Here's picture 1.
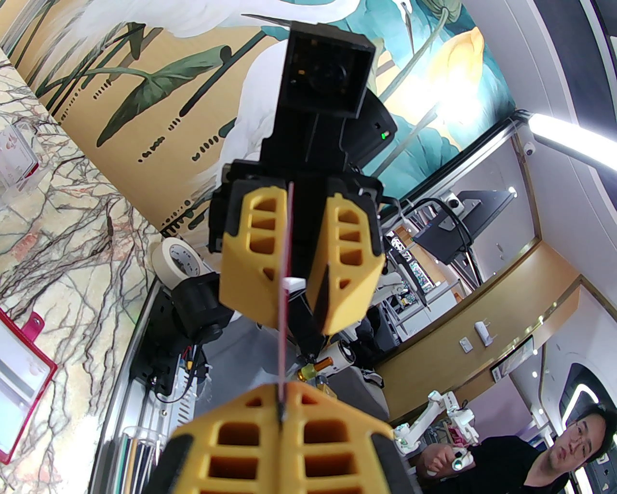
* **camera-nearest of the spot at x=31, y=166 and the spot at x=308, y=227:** the spot at x=308, y=227
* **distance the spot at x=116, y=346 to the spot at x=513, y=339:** 298.4 centimeters
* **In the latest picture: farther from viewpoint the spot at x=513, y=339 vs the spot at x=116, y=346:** the spot at x=513, y=339
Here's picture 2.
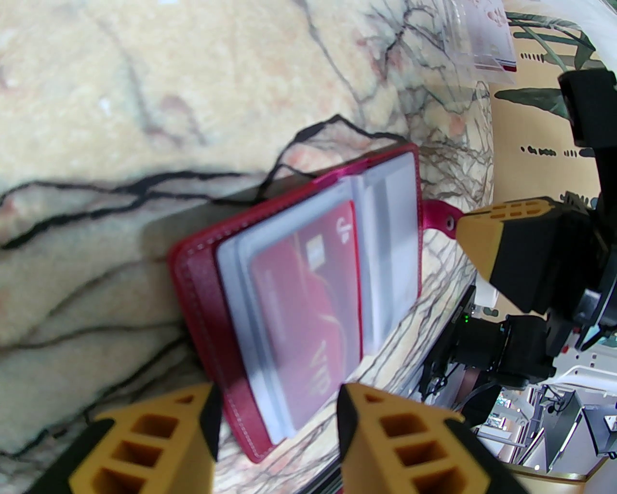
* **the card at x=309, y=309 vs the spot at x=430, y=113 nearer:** the card at x=309, y=309
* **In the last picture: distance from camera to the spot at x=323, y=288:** 11.5 centimeters
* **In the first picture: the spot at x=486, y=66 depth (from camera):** 59.7 centimeters
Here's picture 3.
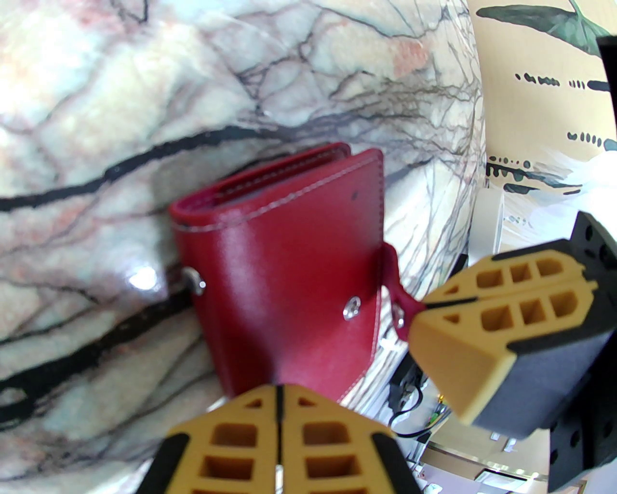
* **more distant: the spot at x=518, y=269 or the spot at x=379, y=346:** the spot at x=379, y=346
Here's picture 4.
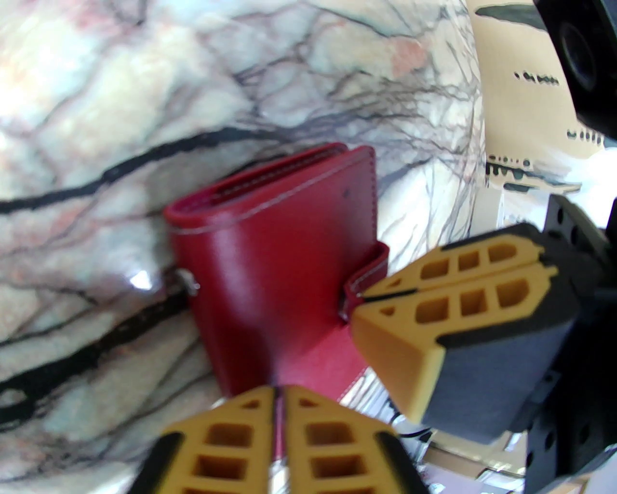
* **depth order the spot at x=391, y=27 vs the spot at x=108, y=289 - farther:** the spot at x=391, y=27
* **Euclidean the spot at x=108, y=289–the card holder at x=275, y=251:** 4.0 centimeters
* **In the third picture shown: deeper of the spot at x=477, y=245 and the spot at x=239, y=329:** the spot at x=477, y=245
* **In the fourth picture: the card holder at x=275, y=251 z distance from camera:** 7.7 centimeters
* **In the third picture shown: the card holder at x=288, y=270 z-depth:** 8.1 centimeters
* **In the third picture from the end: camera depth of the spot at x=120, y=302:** 7.3 centimeters
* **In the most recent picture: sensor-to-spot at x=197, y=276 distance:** 6.6 centimeters
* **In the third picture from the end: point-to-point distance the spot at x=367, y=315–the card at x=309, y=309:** 4.6 centimeters
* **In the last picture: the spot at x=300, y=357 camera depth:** 9.7 centimeters
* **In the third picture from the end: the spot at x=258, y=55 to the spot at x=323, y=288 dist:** 8.3 centimeters
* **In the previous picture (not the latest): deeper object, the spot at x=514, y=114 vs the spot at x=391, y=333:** the spot at x=514, y=114
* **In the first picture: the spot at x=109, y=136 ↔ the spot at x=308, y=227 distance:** 62.3 centimeters
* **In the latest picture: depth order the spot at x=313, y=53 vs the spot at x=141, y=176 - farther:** the spot at x=313, y=53
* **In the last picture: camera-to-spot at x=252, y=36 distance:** 7.7 centimeters
